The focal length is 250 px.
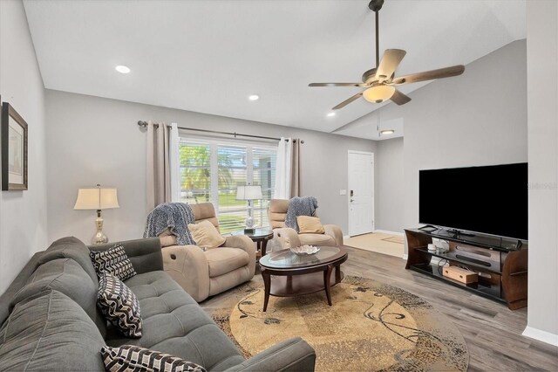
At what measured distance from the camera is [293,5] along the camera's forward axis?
7.39 ft

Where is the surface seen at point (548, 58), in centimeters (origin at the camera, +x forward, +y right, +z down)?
(209, 222, -105)

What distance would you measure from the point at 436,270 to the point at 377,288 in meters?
1.10

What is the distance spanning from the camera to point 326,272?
2.62m

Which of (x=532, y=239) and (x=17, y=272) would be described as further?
(x=532, y=239)

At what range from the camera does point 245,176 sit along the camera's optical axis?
15.4ft

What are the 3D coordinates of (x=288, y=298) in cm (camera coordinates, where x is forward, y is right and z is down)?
(287, 10, 126)

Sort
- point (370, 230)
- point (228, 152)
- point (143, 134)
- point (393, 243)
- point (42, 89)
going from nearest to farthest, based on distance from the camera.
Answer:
point (42, 89), point (143, 134), point (228, 152), point (393, 243), point (370, 230)

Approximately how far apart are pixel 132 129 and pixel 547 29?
453 centimetres

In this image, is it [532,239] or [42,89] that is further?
[42,89]

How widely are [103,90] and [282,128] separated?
301 centimetres

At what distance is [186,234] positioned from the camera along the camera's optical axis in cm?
319

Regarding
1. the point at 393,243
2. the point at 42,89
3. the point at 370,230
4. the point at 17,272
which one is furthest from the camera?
the point at 370,230

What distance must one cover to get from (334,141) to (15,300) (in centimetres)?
560

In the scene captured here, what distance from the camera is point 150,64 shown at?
2826mm

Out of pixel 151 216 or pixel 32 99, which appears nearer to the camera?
pixel 32 99

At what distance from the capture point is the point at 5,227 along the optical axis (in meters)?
1.44

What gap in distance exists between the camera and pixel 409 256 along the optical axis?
3.79 meters

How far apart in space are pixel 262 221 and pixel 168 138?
2.24m

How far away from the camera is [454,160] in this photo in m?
3.70

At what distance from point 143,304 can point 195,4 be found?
2376 mm

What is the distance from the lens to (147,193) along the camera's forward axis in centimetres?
355

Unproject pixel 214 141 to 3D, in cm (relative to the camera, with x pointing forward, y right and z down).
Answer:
(433, -109, -75)
